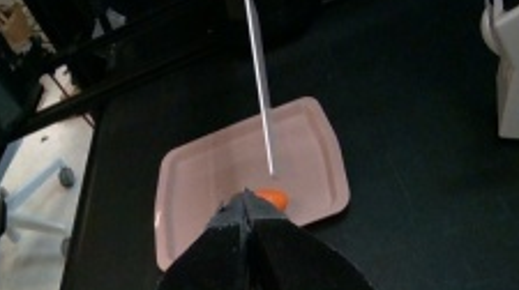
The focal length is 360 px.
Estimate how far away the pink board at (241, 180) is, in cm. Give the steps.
Physical span ≈ 23.2 cm
Edges: (155, 208), (339, 150)
Span in pixels = sqrt((339 - 155)^2 + (208 - 150)^2) = 193 px
Distance from the camera = focal length * physical span / span in pixels = 360 * 23.2 / 193 = 43.3 cm
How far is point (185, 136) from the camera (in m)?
0.54
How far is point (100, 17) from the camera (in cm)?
82.0
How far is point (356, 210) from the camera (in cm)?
37.6
